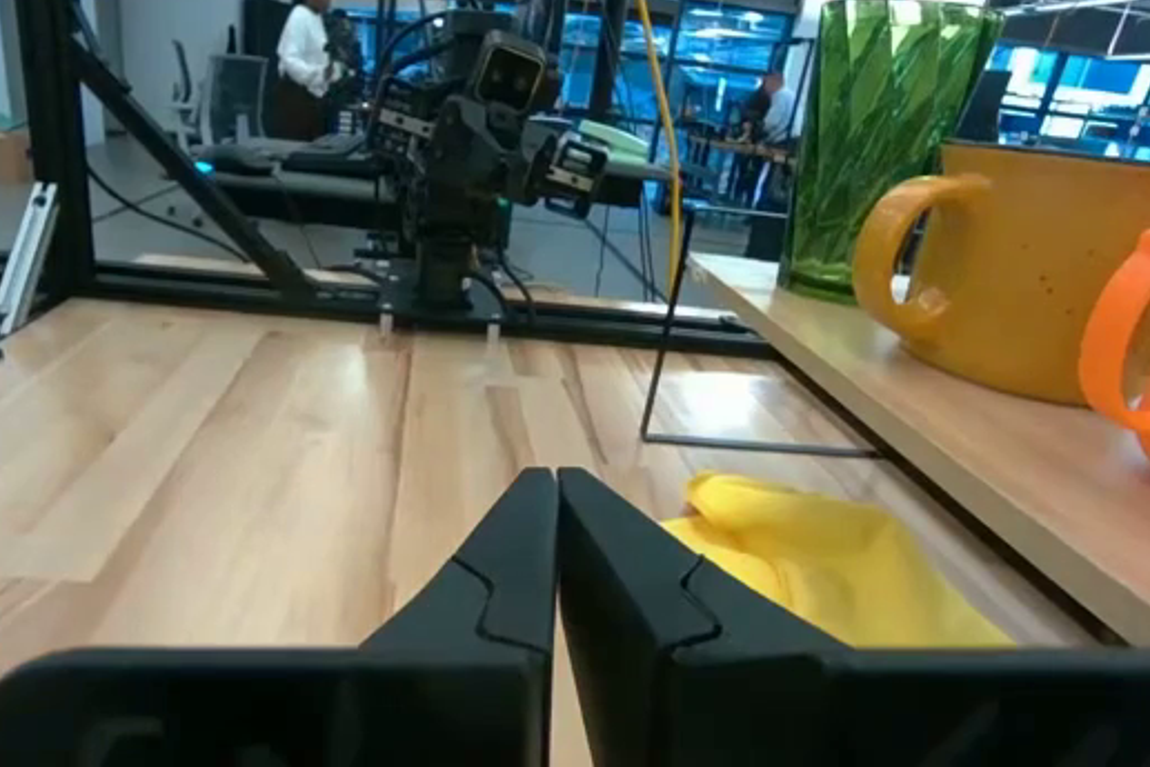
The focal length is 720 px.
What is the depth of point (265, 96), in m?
3.575
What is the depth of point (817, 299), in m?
0.429
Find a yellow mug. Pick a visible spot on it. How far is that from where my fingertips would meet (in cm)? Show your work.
Where the fingertips would meet: at (564, 494), depth: about 10.9 cm
Yellow mug: at (1042, 214), depth: about 27.8 cm
Ahead = object depth - fingertip depth = 27.8 - 10.9 = 16.9 cm
Right of the fingertips: about 20.3 cm
Down from the fingertips: about -8.0 cm
Total distance = sqrt(ahead^2 + right^2 + down^2) = sqrt(16.9^2 + 20.3^2 + (-8.0)^2) = 27.6 cm
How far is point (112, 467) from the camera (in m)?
0.433
